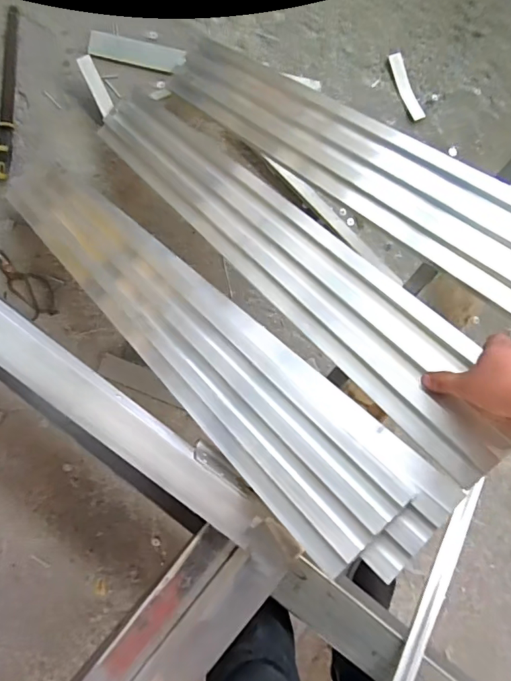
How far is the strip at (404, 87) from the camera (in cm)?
103.4
